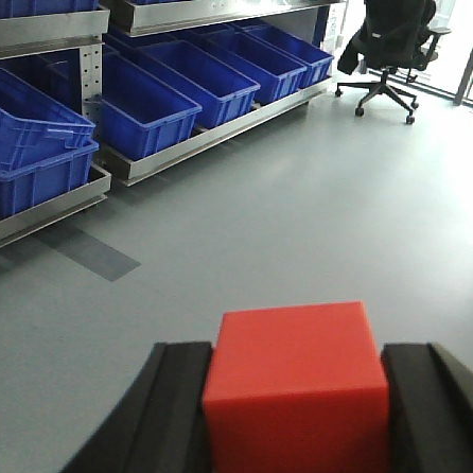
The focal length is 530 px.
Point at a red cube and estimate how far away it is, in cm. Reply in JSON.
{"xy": [296, 398], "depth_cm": 9.0}
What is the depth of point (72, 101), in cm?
180.2
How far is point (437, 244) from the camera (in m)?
2.278
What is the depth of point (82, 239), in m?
1.879
